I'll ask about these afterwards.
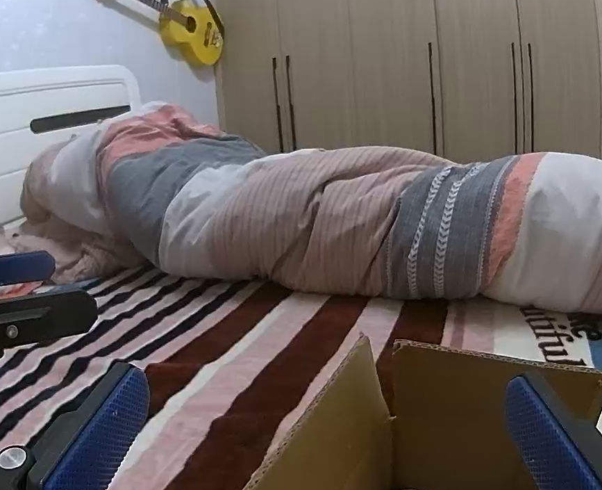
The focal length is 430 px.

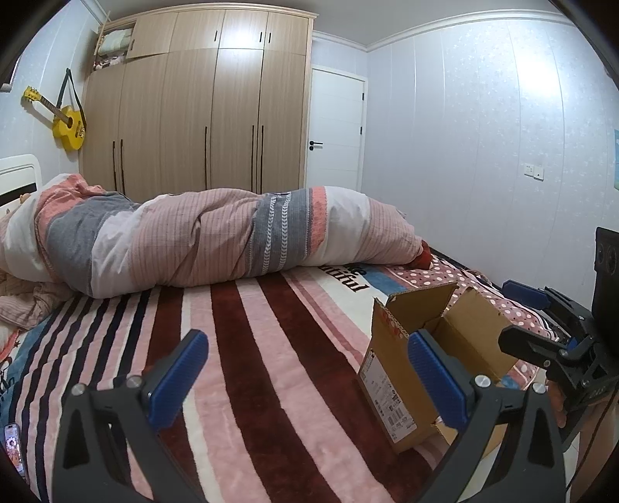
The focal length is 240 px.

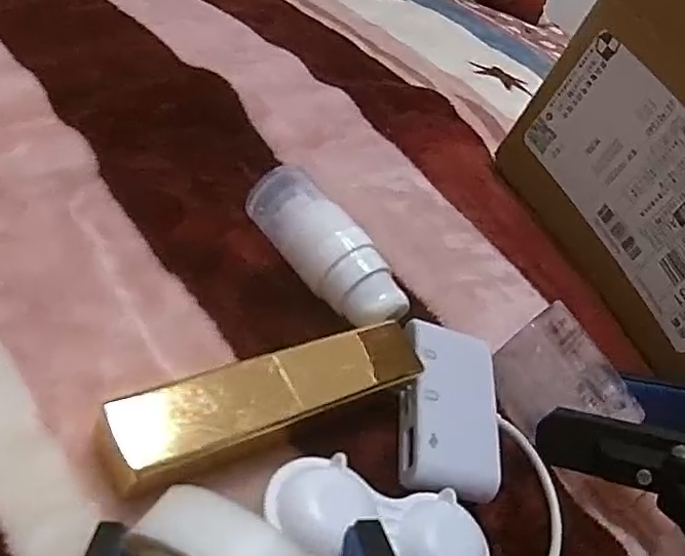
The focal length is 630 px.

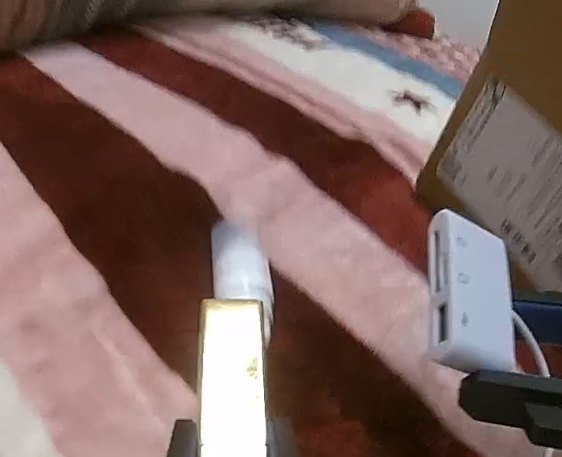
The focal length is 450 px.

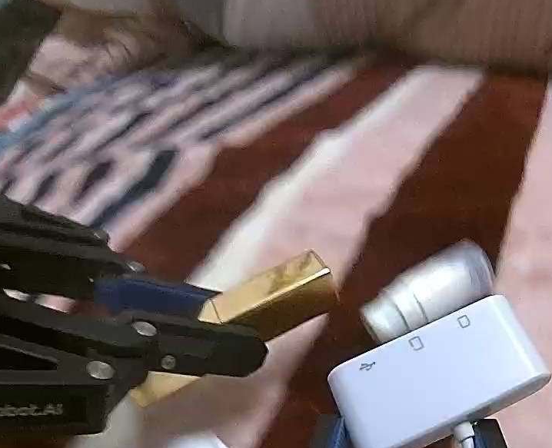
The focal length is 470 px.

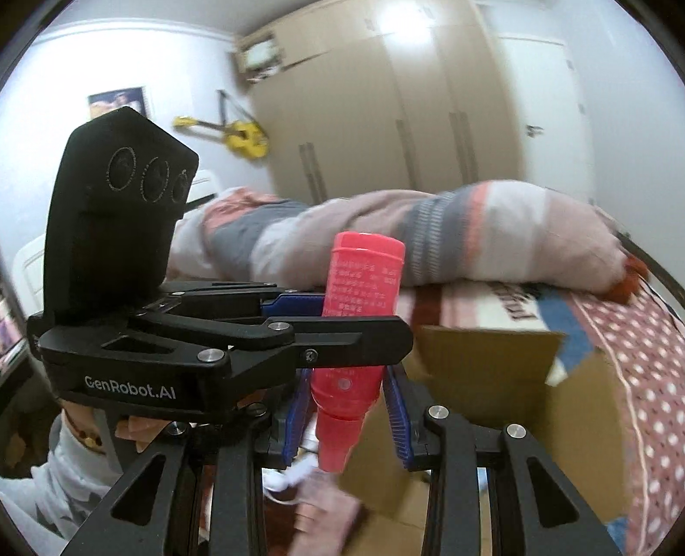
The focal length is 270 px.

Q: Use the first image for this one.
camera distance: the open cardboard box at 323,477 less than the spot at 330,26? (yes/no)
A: Yes
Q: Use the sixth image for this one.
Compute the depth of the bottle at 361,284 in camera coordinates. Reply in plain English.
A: The camera sees the bottle at 361,284 at a depth of 10 centimeters.
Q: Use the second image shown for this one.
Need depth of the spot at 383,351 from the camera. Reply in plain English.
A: The z-distance from the camera to the spot at 383,351 is 26 centimeters.
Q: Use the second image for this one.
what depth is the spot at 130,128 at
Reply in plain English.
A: The distance from the camera to the spot at 130,128 is 131 centimeters.
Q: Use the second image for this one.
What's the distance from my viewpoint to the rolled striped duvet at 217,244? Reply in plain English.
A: Along the camera's viewing axis, the rolled striped duvet at 217,244 is 55 centimeters out.
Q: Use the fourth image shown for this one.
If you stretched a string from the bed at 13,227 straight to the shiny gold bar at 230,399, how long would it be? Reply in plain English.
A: distance from the bed at 13,227 to the shiny gold bar at 230,399 is roughly 16 centimeters
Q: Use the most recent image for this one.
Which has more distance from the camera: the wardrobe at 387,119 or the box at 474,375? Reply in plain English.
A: Between the box at 474,375 and the wardrobe at 387,119, the one lying at greater depth is the wardrobe.
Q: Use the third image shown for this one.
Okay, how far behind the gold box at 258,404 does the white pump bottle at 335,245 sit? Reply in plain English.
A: Behind the gold box at 258,404, at a greater camera distance, sits the white pump bottle at 335,245, by 5 centimeters.
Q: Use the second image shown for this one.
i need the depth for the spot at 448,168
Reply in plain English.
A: Relative to the camera, the spot at 448,168 sits at a depth of 176 centimeters.
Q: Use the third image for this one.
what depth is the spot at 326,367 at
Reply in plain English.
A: Looking through the camera, the spot at 326,367 is about 16 centimeters away.
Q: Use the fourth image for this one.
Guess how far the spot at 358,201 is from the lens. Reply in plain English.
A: The depth of the spot at 358,201 is 26 centimeters.
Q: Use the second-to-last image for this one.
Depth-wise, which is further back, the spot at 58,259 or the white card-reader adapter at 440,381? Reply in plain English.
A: Ranking the spot at 58,259 and the white card-reader adapter at 440,381 by depth, the farther comes out as the spot at 58,259.
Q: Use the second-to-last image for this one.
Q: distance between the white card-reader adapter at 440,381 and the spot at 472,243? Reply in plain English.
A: Measured point to point, the white card-reader adapter at 440,381 and the spot at 472,243 are 14 centimeters apart.
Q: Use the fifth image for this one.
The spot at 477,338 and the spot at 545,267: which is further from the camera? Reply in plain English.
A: Measured from the camera, the farther of the spot at 477,338 and the spot at 545,267 is the spot at 545,267.
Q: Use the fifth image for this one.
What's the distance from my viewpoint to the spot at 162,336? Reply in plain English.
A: The camera sees the spot at 162,336 at a depth of 14 centimeters.
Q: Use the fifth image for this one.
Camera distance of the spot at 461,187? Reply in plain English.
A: From the look of it, the spot at 461,187 is 27 centimeters from the camera.
